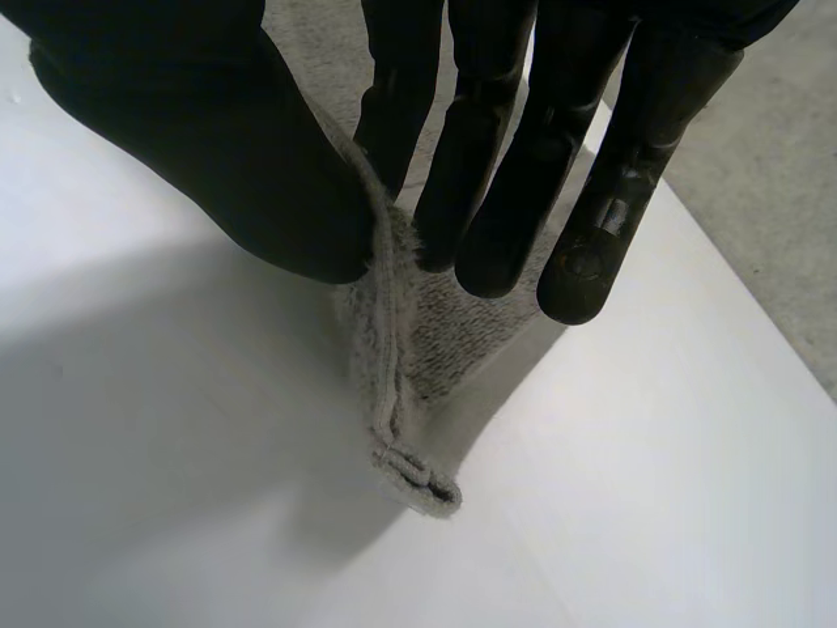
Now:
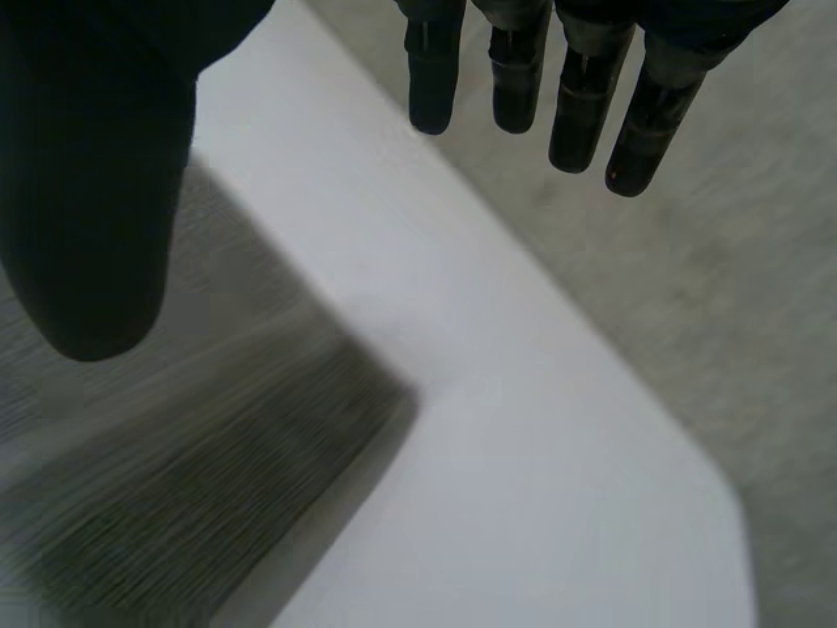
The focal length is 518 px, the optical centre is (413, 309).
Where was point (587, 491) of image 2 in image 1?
[734, 429]
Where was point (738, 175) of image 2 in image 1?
out of view
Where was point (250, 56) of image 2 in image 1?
out of view
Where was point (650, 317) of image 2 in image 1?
[806, 261]
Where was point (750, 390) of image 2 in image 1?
out of view
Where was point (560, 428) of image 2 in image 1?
[705, 361]
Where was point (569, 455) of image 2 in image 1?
[715, 390]
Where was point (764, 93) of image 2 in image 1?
out of view
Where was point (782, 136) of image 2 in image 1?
out of view
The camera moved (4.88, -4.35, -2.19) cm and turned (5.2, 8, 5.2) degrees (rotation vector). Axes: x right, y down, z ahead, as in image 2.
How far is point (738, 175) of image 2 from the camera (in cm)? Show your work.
Same point in image 1: out of view, so can't triangulate
Depth by eye ~ 55.3 cm
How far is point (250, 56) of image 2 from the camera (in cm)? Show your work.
Same point in image 1: out of view, so can't triangulate
Depth by eye ~ 50.8 cm
